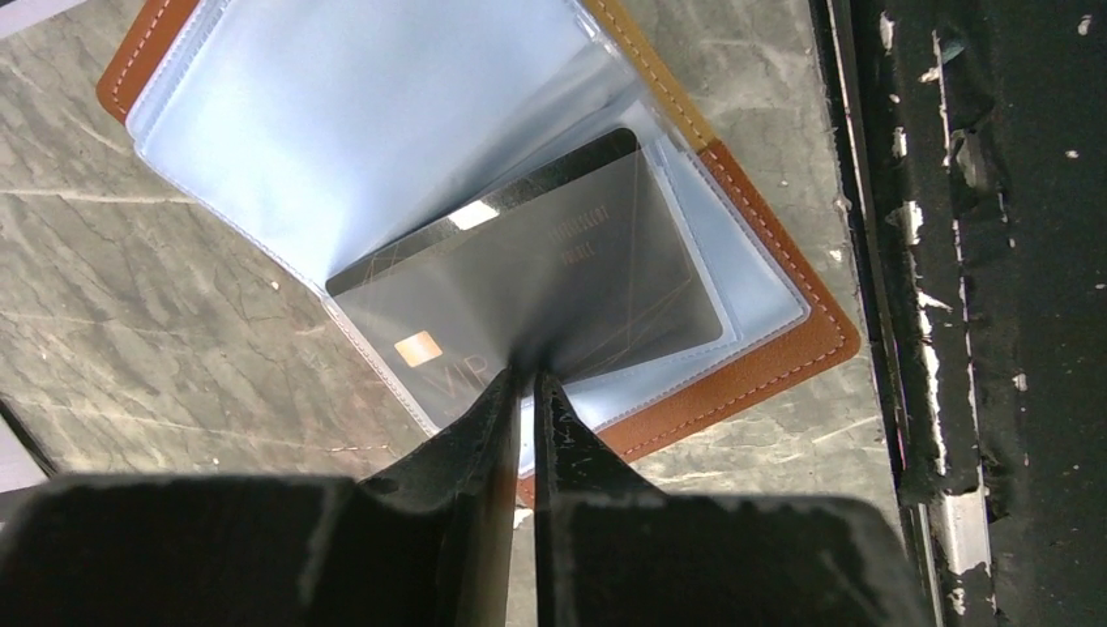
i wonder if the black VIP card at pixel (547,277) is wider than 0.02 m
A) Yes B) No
A)
